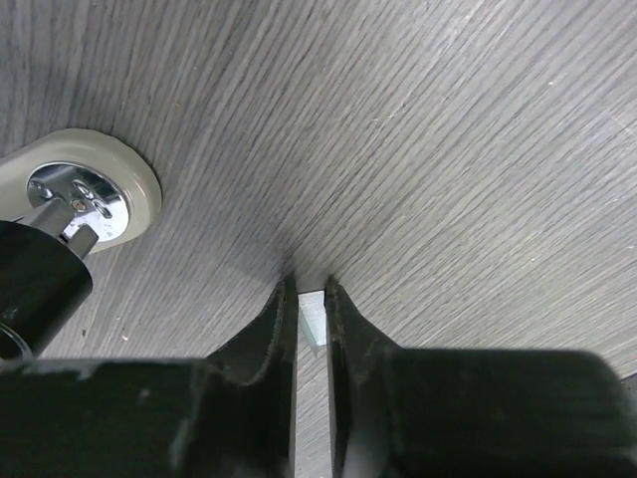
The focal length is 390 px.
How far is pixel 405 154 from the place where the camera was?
0.372 feet

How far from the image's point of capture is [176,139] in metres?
0.11

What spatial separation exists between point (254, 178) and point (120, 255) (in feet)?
0.20

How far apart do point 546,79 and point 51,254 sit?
12.6cm

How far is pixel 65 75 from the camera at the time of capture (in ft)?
0.32

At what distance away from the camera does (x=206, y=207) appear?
0.412 ft

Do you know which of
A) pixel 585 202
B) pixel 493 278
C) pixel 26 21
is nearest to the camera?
pixel 26 21

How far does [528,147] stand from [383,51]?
0.05m

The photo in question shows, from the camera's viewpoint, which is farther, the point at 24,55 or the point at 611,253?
the point at 611,253

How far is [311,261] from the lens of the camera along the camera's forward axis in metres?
0.14

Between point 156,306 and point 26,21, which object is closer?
point 26,21

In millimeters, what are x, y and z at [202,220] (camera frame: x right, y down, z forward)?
(-39, -7, 129)

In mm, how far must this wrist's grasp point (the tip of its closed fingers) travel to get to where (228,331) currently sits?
45

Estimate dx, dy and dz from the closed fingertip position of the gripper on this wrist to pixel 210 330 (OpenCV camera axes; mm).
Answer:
(-43, 20, 18)

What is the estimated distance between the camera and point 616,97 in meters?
0.10

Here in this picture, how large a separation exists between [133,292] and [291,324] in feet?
0.26

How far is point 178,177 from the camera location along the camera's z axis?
0.12 m

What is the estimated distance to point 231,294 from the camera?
0.501 ft

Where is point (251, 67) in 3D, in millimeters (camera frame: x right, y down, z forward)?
(-17, -44, 97)

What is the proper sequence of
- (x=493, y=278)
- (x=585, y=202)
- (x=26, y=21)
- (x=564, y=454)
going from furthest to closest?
(x=493, y=278), (x=585, y=202), (x=26, y=21), (x=564, y=454)

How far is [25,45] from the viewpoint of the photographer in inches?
3.71

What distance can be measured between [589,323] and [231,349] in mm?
156

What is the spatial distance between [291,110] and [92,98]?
2.08 inches

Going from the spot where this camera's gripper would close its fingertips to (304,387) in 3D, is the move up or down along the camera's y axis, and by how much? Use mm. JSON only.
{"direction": "down", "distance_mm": 56}

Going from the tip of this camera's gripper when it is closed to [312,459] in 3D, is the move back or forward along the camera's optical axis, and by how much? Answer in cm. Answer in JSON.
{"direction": "forward", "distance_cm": 11.0}

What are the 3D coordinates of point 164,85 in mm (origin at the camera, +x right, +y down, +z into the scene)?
(-40, -40, 100)
